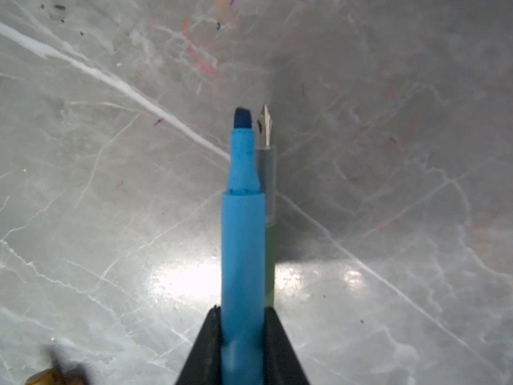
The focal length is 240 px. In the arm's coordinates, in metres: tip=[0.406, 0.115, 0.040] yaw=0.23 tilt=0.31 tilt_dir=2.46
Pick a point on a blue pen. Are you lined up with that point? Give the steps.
Blue pen: pixel (239, 275)
Going straight down, the gripper lands at: (236, 319)
Error right in the picture ≈ 0.003 m
Error up in the picture ≈ 0.026 m
Picture right, in the arm's axes = (cos(yaw), sin(yaw)) = (cos(0.23), sin(0.23)) = (0.974, 0.228)
Picture up, in the arm's axes = (-sin(yaw), cos(yaw)) = (-0.228, 0.974)
Move = error right × picture right + error up × picture up = 0.003 × (0.974, 0.228) + 0.026 × (-0.228, 0.974) = (-0.003, 0.026) m
Target = tip + move = (0.406, 0.115) + (-0.003, 0.026) = (0.403, 0.141) m
Distance to move = √((-0.003)² + 0.026²) = 0.026 m
Lined up (within 0.02 m)? 0.026 ≥ 0.02, so no
